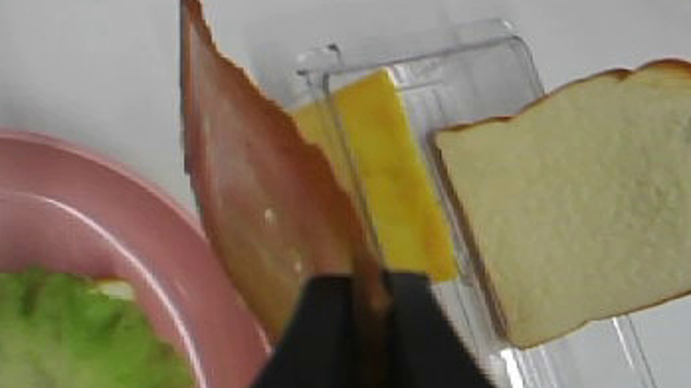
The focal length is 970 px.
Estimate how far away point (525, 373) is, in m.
0.467
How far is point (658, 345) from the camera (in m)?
0.541
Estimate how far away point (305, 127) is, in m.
0.392
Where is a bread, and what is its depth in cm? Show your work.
Pixel: (614, 198)
Edges: (575, 81), (656, 303)
Apparent size = √((656 - 575)² + (303 - 81)²) = 236 px
Real size ≈ 10.0 cm
Distance = focal length × real size / apparent size = 970 × 10.0 / 236 = 41.1 cm
